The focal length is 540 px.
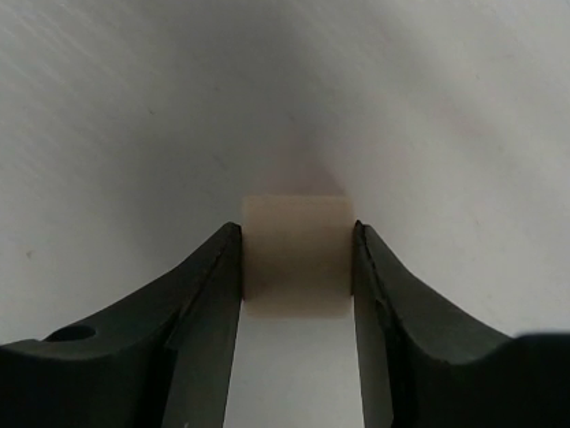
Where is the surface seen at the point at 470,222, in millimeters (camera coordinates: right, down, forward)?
(58, 2, 163)

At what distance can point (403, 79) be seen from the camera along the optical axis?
0.453ft

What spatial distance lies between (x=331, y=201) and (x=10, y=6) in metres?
0.094

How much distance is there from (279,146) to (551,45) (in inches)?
3.04

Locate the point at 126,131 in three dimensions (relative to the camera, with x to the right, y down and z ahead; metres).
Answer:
(-0.043, -0.022, 0.146)

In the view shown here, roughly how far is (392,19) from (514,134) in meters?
0.049

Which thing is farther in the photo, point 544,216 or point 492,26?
point 544,216

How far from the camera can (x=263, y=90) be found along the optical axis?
0.140m

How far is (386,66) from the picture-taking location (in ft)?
0.446

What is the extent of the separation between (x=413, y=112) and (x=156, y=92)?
2.70 inches

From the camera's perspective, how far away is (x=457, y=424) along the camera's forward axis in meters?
0.047

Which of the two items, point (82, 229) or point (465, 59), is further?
point (82, 229)

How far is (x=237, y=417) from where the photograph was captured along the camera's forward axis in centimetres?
21.1

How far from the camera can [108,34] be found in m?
0.132

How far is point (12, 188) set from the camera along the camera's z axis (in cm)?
15.6

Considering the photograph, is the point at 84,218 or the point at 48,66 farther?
the point at 84,218

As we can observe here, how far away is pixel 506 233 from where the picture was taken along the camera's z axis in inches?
6.49

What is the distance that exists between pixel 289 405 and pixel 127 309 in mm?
135

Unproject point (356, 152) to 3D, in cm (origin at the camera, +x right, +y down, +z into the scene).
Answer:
(2.0, -1.7, 14.9)

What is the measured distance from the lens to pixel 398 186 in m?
0.156

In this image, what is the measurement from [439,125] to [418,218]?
0.031 m
